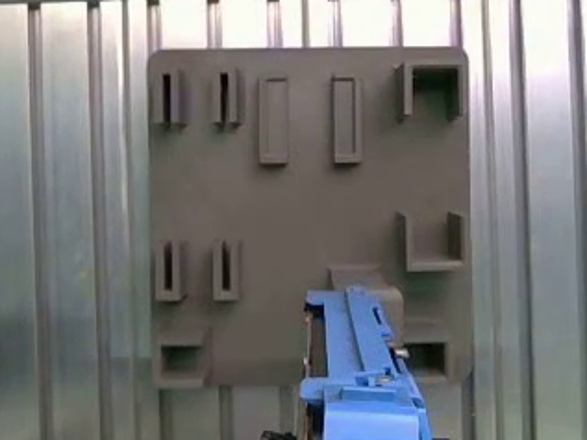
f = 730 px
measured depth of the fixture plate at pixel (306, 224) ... 473 mm
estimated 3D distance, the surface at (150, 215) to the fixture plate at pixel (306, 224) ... 101 mm
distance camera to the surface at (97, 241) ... 487 mm
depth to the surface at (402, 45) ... 473 mm
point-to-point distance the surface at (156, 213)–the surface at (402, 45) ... 194 mm
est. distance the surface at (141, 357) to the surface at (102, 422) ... 50 mm
